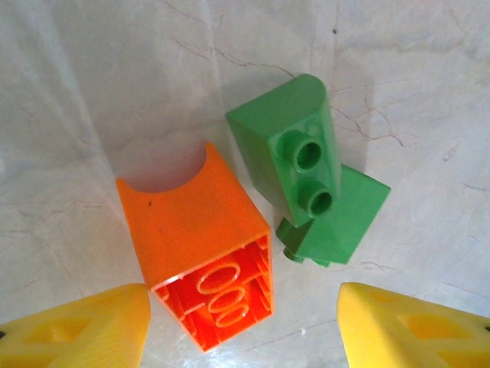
From the camera's view, which side of the green brick at (283, 129) should I push, left or right, to slide it toward the orange lego at (201, 235)?

right

Measuring how far the green brick at (283, 129) is from the orange lego at (201, 235), with the tape's end hooked on the orange lego at (201, 235), which way does the tape run across the photo: left or right?

right

Working up from the photo's lower edge, would the green brick at (283, 129) be met sooner than the orange lego at (201, 235)?

no

